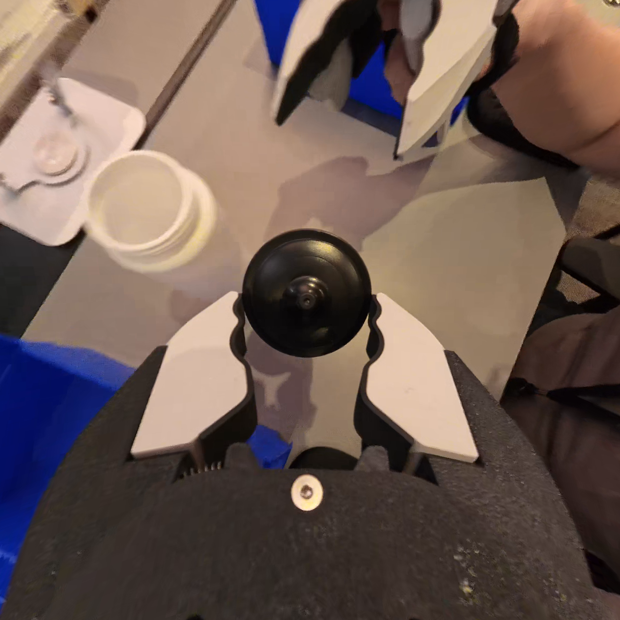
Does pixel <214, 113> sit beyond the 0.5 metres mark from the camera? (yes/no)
no
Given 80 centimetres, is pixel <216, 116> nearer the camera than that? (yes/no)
yes
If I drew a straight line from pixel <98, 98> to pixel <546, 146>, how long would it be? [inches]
23.8 inches
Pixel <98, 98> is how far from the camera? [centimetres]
37.8 centimetres
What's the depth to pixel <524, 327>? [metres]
0.331 metres
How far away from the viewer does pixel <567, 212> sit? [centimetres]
35.1 centimetres
